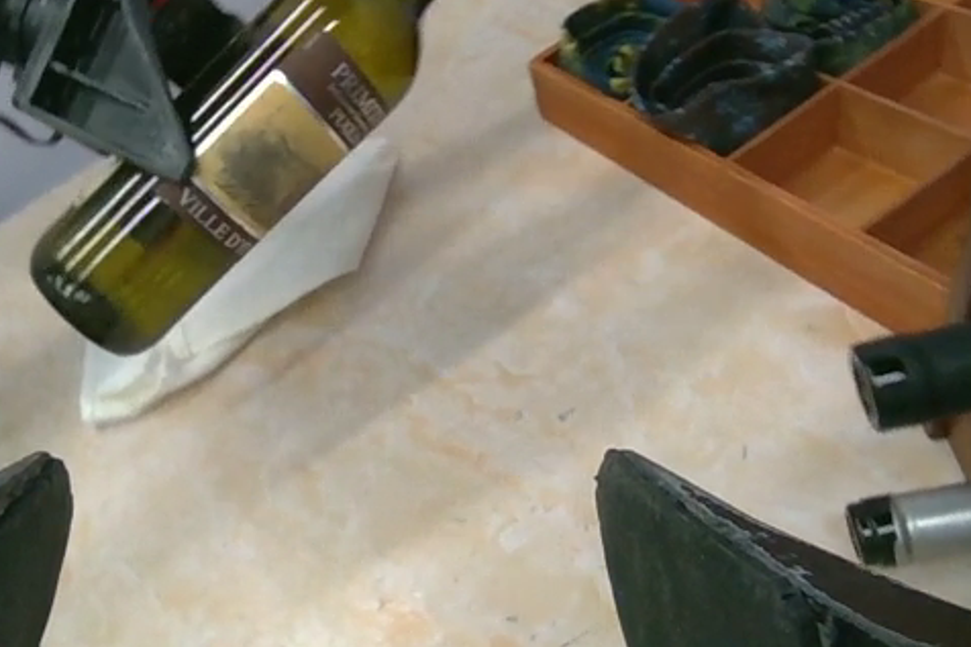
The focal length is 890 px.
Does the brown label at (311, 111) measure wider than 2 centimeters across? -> Yes.
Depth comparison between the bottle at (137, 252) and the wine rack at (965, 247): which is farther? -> I think the bottle.
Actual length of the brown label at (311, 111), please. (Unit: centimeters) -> About 9.4 centimeters.
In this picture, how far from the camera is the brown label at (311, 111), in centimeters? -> Roughly 37.6 centimeters.
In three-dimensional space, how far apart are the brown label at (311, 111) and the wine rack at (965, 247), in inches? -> Estimated: 10.2 inches.
